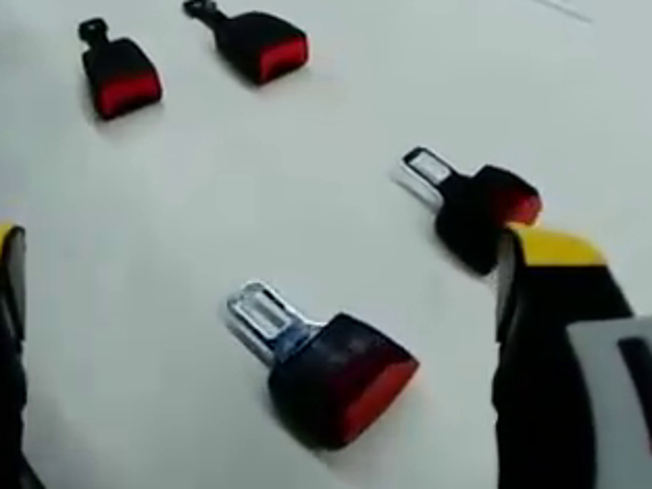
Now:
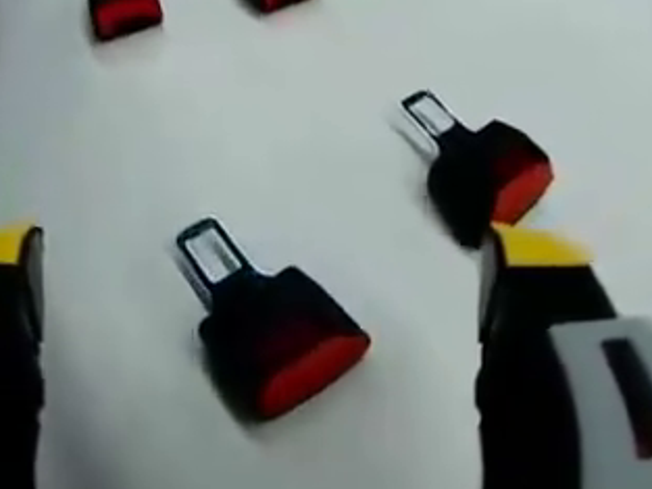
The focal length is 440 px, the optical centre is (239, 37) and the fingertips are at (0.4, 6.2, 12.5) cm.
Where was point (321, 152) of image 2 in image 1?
[336, 211]
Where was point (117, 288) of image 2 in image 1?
[175, 354]
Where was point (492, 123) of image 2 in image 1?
[485, 168]
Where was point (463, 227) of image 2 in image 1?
[473, 259]
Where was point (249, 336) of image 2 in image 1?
[314, 379]
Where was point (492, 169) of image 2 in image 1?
[490, 207]
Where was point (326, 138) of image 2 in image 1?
[338, 198]
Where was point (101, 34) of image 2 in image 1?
[103, 114]
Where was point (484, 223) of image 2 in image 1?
[490, 253]
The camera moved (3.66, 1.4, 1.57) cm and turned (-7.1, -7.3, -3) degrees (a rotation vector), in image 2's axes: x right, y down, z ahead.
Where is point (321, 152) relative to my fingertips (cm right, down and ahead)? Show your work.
In image 1: (336, 211)
Lens distortion: large, but it mostly cancels out here
Without the rotation = (336, 211) rotated by (7.1, 7.3, 3) degrees = (384, 162)
Shift in x = 384 - 321 = 63 px
Pixels from centre = 384 - 239 = 145 px
Depth = (focal length · move right - pixels from centre · move ahead) / shift = (440 · 3.66 - 145 · 1.57) / 63 = (1610.4 - 227.65) / 63 = 1382.75 / 63 = 21.9 cm
Right of the camera ≈ 4.2 cm
Down from the camera ≈ 6.0 cm
From the fingertips = (right, down, depth) - fingertips = (4.2, 6.0, 21.9) - (0.4, 6.2, 12.5) = (3.8, -0.2, 9.4) cm
Between the fingers? no
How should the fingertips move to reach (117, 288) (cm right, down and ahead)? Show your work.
In image 1: (175, 354)
Lens distortion: large, but it mostly cancels out here
Without the rotation = (175, 354) rotated by (7.1, 7.3, 3) degrees = (220, 273)
Shift in x = 220 - 117 = 103 px
Pixels from centre = 220 - 239 = -19 px
Depth = (focal length · move right - pixels from centre · move ahead) / shift = (440 · 3.66 - (-19) · 1.57) / 103 = (1610.4 - (-29.83)) / 103 = 1640.23 / 103 = 15.9 cm
Right of the camera ≈ -5.2 cm
Down from the camera ≈ 10.6 cm
From the fingertips = (right, down, depth) - fingertips = (-5.2, 10.6, 15.9) - (0.4, 6.2, 12.5) = (-5.6, 4.4, 3.4) cm
Between the fingers? no
